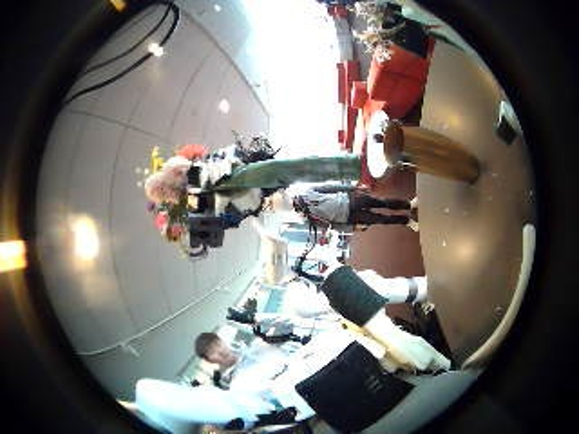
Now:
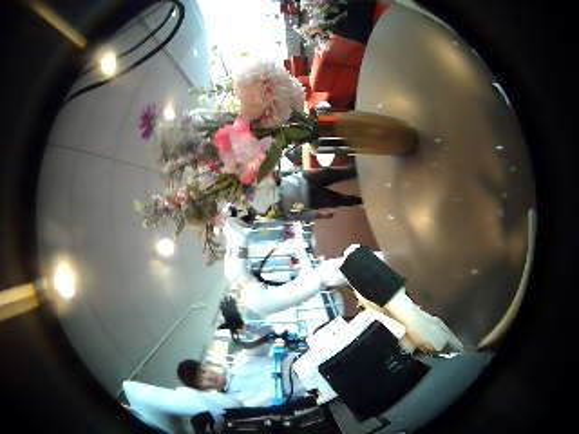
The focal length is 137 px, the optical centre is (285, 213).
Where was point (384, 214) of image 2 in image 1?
[437, 239]
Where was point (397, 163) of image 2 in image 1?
[457, 189]
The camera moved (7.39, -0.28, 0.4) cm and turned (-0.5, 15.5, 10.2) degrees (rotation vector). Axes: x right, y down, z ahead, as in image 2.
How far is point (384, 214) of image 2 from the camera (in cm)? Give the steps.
In image 1: (437, 239)
Lens distortion: too large to triangulate
Depth by eye ≈ 42.4 cm
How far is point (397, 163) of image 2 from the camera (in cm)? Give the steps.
In image 1: (457, 189)
Lens distortion: too large to triangulate
Depth by eye ≈ 32.8 cm
